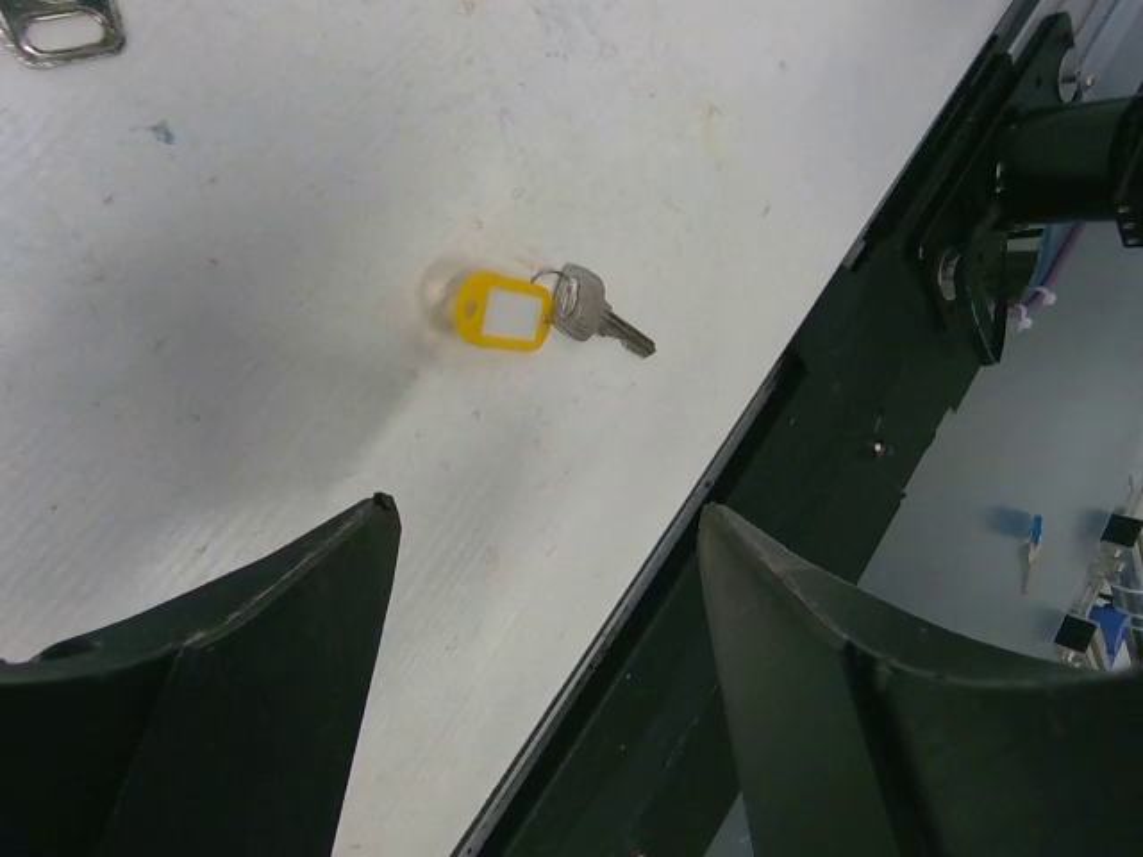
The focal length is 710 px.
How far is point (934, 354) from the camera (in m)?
0.41
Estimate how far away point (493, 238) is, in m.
0.22
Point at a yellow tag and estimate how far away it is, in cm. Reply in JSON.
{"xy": [497, 311], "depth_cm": 21.5}
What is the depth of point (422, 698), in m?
0.24
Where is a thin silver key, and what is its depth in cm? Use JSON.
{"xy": [584, 313], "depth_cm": 24.7}
